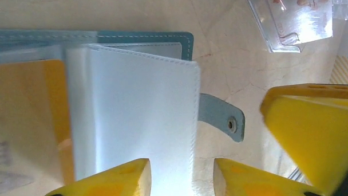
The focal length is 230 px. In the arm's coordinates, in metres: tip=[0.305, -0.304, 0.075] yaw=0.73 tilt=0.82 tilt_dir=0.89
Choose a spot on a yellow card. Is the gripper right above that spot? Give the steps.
Yellow card: at (28, 113)
Spot straight below the gripper: (129, 137)
Offset right in the picture ~ -0.038 m
Offset up in the picture ~ 0.023 m
Picture right, in the arm's axes = (cos(yaw), sin(yaw)) = (cos(0.73), sin(0.73)) = (0.745, 0.667)
Picture up, in the arm's axes = (-sin(yaw), cos(yaw)) = (-0.667, 0.745)
Move = offset right * picture right + offset up * picture up = -0.038 * (0.745, 0.667) + 0.023 * (-0.667, 0.745) = (-0.044, -0.008) m
Goal = tip + move = (0.305, -0.304) + (-0.044, -0.008) = (0.261, -0.312) m
Length of the move = sqrt((-0.044)**2 + (-0.008)**2) = 0.045 m
Lined up (within 0.02 m)? 0.045 >= 0.02, so no
